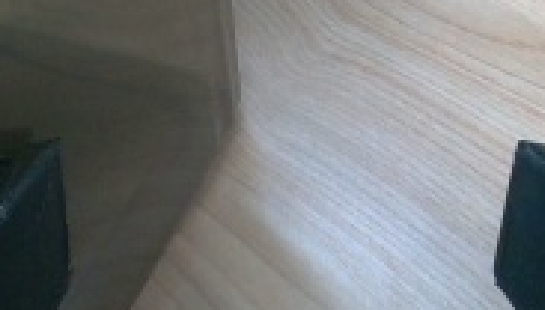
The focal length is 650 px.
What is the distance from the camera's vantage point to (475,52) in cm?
19.3

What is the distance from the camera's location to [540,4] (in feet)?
0.660

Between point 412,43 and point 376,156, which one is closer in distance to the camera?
point 376,156

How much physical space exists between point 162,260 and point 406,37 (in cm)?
9.9

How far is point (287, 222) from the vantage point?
0.165 meters

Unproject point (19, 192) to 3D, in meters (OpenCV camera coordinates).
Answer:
(-0.033, 0.005, 0.081)

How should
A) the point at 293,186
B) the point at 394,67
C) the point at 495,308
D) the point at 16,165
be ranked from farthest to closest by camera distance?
the point at 394,67 > the point at 293,186 > the point at 495,308 > the point at 16,165

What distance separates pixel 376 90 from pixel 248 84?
0.038 metres

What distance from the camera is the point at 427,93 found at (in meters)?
0.185

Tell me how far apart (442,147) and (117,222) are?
0.088 m

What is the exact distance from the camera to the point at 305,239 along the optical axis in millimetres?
162

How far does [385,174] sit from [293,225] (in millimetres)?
28

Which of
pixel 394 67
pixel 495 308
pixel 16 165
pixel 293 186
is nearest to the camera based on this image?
pixel 16 165

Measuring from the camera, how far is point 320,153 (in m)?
0.177

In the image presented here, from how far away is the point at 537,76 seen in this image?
0.185 metres

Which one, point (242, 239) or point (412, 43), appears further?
point (412, 43)

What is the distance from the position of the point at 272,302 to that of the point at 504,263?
0.198 feet

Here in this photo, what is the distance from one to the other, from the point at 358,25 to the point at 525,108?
5.6cm

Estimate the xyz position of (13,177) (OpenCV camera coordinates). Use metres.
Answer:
(-0.035, 0.003, 0.084)

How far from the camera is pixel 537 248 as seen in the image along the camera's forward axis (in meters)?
0.096

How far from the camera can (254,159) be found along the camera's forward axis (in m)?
0.178

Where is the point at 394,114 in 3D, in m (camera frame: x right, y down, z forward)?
(0.033, -0.011, 0.182)

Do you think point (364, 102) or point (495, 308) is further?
point (364, 102)
